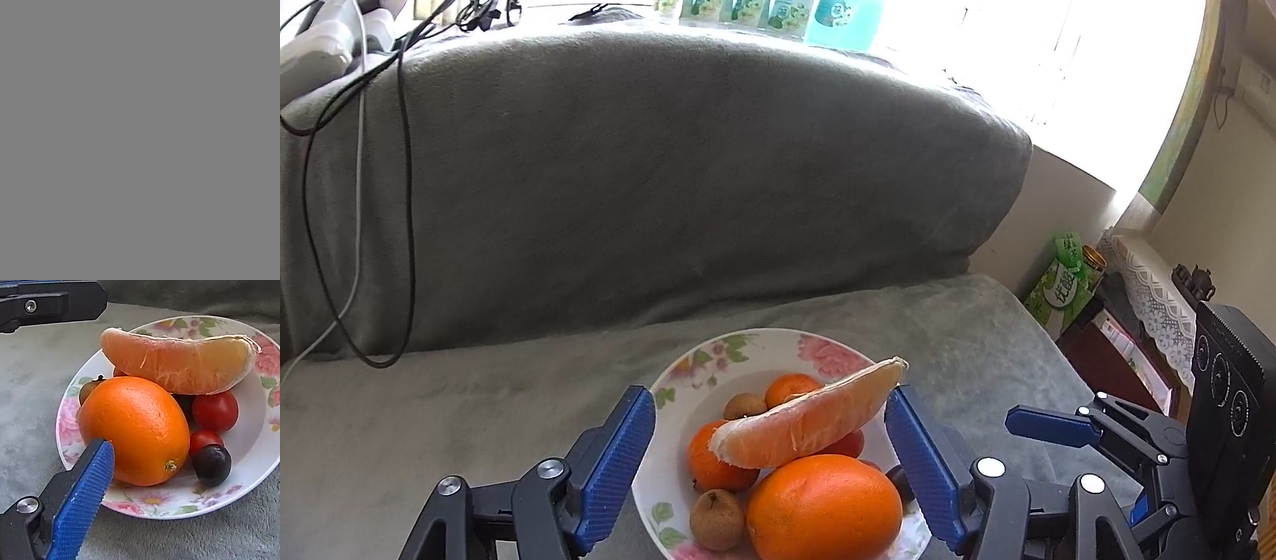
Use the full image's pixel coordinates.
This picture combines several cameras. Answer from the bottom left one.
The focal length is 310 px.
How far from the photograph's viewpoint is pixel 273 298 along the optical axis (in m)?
0.271

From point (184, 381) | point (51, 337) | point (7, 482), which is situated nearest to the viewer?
point (184, 381)

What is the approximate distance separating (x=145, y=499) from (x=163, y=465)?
0.026m

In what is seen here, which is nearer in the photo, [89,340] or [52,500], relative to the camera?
[52,500]

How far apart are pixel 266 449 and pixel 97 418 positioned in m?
0.101

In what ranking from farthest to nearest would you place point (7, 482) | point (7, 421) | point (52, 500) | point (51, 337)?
point (51, 337) → point (7, 421) → point (7, 482) → point (52, 500)

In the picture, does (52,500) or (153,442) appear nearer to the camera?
(52,500)

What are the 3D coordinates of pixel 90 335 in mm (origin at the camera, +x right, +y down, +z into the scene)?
(-60, -95, 345)

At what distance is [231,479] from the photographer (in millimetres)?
172

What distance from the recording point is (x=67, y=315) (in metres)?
0.131

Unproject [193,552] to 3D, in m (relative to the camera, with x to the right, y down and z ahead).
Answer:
(0.028, 0.081, 0.173)

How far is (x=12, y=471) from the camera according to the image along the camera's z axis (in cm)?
25.6

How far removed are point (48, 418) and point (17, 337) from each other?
17.9cm

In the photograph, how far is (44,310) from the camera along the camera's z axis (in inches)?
4.77

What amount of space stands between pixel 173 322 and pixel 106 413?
132 mm

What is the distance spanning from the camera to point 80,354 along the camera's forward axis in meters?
0.327

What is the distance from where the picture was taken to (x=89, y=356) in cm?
32.1

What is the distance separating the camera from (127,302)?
0.395 m

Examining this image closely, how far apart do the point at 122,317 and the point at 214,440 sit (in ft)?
0.706

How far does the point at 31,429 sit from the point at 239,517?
0.651 ft

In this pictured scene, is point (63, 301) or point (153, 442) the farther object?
point (153, 442)

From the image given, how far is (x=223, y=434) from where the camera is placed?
212mm

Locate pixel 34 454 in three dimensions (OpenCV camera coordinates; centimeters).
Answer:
(-9.4, 3.3, 26.1)
